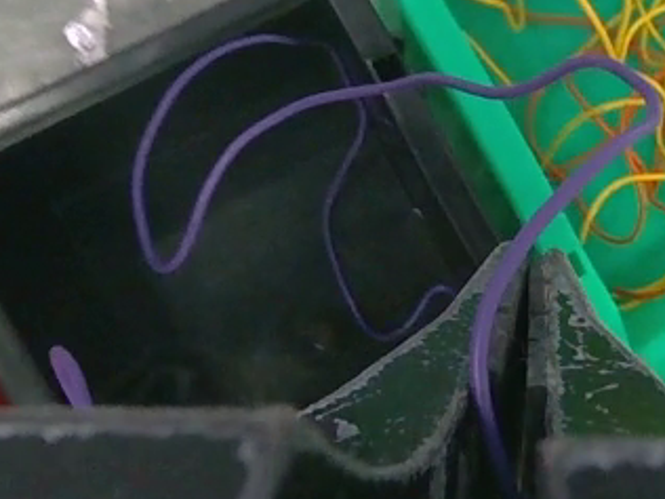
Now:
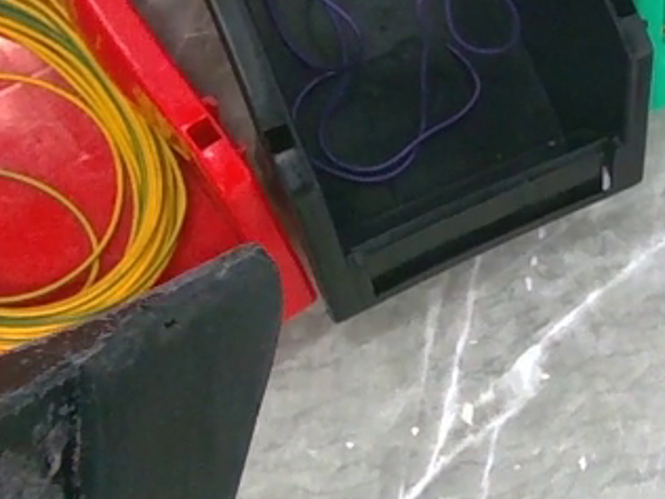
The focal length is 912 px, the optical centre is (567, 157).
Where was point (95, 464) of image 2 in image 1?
on the gripper
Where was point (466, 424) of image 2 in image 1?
out of view
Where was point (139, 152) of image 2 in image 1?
out of view
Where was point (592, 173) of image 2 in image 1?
out of view
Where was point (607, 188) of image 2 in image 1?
out of view
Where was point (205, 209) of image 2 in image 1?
out of view
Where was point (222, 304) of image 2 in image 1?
on the gripper
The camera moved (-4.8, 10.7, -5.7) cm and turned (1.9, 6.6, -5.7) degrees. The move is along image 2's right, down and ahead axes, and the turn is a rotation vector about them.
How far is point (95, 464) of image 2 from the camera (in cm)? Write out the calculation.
In image 1: it moves with the camera, so can't triangulate
Estimated depth ≈ 9.1 cm
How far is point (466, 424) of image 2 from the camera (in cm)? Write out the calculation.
In image 1: out of view, so can't triangulate
Estimated depth ≈ 33.2 cm
